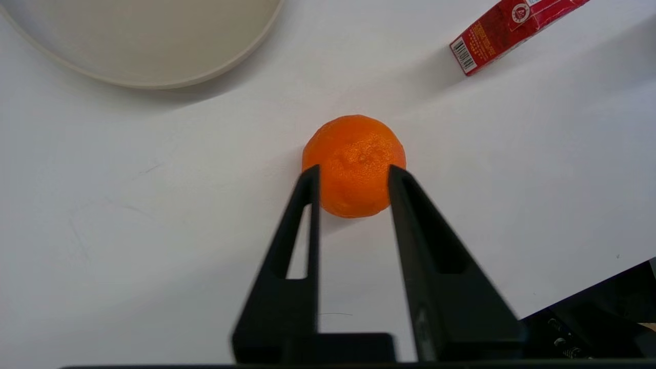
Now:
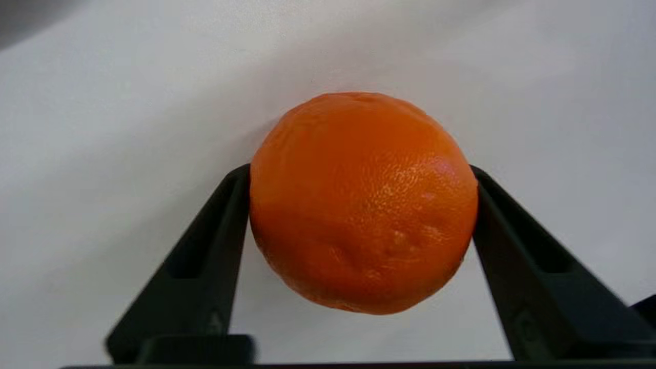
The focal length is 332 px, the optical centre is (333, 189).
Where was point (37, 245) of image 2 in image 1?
[190, 193]
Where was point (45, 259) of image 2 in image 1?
[191, 202]
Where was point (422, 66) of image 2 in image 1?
[396, 122]
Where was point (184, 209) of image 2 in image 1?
[268, 183]
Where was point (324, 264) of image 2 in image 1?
[345, 166]
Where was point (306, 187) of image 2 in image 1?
[340, 138]
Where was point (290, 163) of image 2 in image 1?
[334, 132]
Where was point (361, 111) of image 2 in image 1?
[362, 118]
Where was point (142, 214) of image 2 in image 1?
[246, 183]
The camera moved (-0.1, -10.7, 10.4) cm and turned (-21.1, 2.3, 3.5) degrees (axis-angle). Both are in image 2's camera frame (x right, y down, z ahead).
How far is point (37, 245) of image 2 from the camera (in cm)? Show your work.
In image 1: (190, 193)
Lens distortion: small
Without the rotation = (190, 193) rotated by (21.1, -2.3, -3.5) degrees = (161, 75)
Disparity in y = 75 − 245 = -170 px
Pixels from centre = 75 − 189 = -114 px
Depth = (focal length × move down − pixels from centre × move ahead) / disparity = (332 × (-10.7) − (-114) × 10.4) / (-170) = (-3552.4 − (-1185.6)) / (-170) = -2366.8 / (-170) = 13.9 cm
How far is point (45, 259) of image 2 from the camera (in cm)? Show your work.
In image 1: (191, 202)
Lens distortion: small
Without the rotation = (191, 202) rotated by (21.1, -2.3, -3.5) degrees = (164, 85)
Disparity in y = 85 − 259 = -174 px
Pixels from centre = 85 − 189 = -104 px
Depth = (focal length × move down − pixels from centre × move ahead) / disparity = (332 × (-10.7) − (-104) × 10.4) / (-174) = (-3552.4 − (-1081.6)) / (-174) = -2470.8 / (-174) = 14.2 cm
